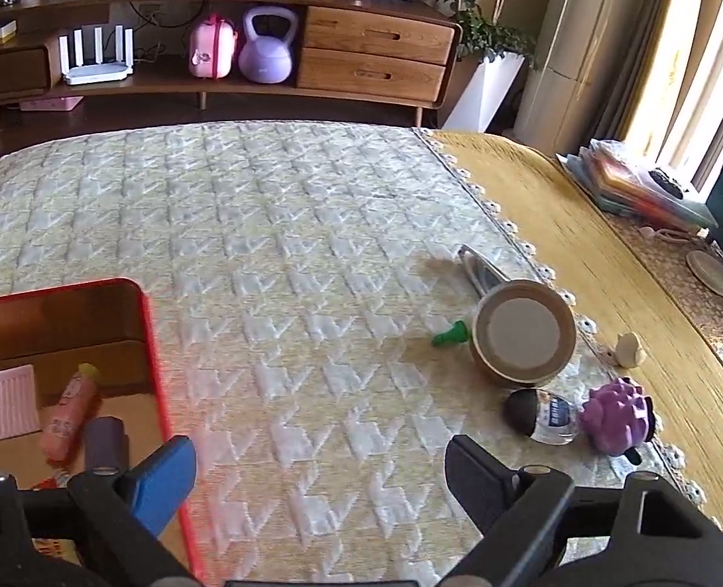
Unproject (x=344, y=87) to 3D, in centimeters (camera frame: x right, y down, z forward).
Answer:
(-4.6, -69.7, 158.1)

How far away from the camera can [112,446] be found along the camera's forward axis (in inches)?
8.79

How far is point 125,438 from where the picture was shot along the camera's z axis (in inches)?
9.36

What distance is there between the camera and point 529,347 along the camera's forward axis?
0.330 m

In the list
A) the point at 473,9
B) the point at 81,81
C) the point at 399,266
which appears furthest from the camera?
the point at 473,9

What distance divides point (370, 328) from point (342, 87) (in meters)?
1.423

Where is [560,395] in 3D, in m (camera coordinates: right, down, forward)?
(0.149, 0.073, 0.341)

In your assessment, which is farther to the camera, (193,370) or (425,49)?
(425,49)

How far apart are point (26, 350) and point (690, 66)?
1.977m

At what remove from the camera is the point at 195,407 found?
27.6cm

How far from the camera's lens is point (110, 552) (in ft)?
0.202

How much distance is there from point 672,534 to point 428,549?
7.66 inches

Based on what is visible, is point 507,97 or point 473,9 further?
point 507,97

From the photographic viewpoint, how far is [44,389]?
0.250 metres

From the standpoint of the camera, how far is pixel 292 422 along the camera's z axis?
0.283 meters

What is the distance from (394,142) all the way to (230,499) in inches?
18.69

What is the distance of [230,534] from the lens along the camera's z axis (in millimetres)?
225

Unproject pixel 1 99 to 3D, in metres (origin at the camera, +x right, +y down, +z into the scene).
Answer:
(-1.203, -0.693, 1.270)

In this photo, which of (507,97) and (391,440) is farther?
(507,97)

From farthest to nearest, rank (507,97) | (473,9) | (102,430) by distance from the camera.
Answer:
(507,97) > (473,9) > (102,430)

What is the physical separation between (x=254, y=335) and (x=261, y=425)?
0.070 meters

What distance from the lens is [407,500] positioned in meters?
0.259

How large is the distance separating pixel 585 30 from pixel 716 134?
0.683 metres
